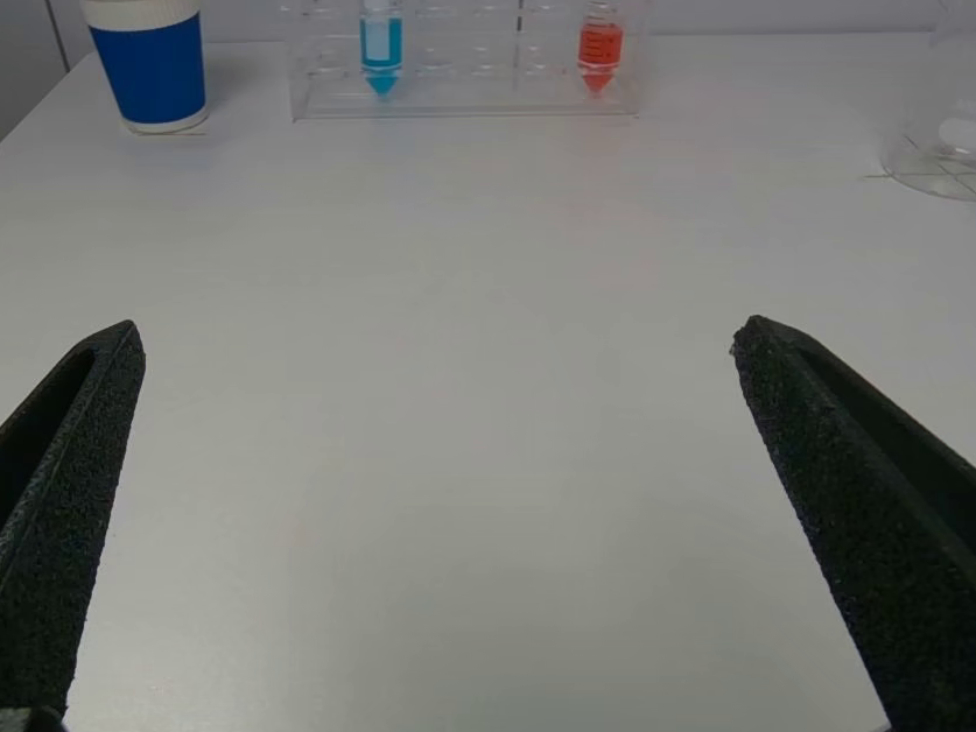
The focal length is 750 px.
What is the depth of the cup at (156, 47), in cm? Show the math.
True span ≈ 6.5 cm
Endpoints: (99, 51), (202, 45)
Span in pixels = √((202 − 99)² + (51 − 45)²) = 103 px
Distance = focal length × true span ÷ span in pixels = 750 × 6.5 ÷ 103 = 47.3 cm
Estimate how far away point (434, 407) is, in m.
0.309
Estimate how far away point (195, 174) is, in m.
0.471
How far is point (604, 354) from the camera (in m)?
0.331
